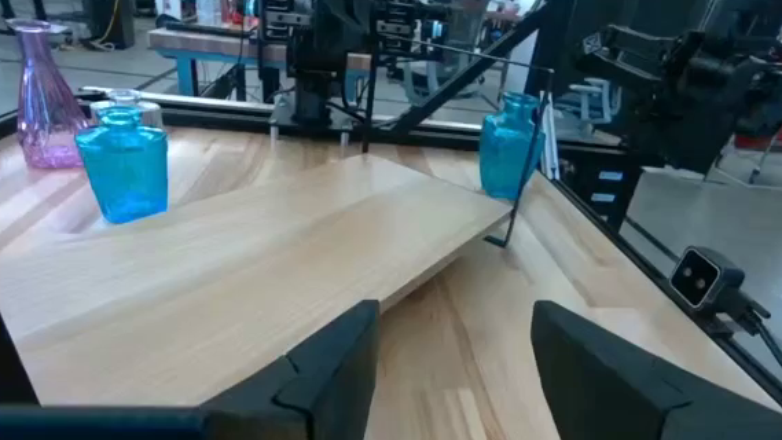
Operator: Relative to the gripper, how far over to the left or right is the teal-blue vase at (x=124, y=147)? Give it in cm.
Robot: Should be 26.3cm to the left.
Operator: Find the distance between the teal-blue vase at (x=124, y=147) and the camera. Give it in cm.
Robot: It's roughly 37.3cm from the lens.
